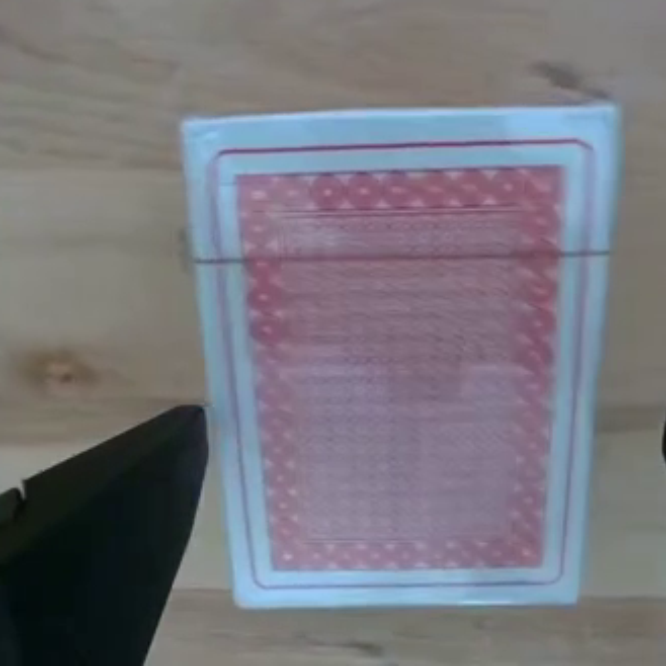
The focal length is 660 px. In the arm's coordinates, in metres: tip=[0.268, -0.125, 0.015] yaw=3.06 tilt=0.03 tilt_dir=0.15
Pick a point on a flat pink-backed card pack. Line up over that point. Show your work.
Flat pink-backed card pack: pixel (403, 353)
Spot straight below the gripper: (427, 385)
Offset right in the picture ≈ -0.005 m
Offset up in the picture ≈ 0.007 m
Picture right, in the arm's axes = (cos(yaw), sin(yaw)) = (cos(3.06), sin(3.06)) = (-0.997, 0.082)
Picture up, in the arm's axes = (-sin(yaw), cos(yaw)) = (-0.082, -0.997)
Move = offset right · picture right + offset up · picture up = -0.005 · (-0.997, 0.082) + 0.007 · (-0.082, -0.997) = (0.004, -0.007) m
New position = tip + move = (0.268, -0.125) + (0.004, -0.007) = (0.272, -0.132) m
Distance to move = √(0.004² + (-0.007)²) = 0.008 m
Lined up already (within 0.02 m)? 0.008 < 0.02, so yes
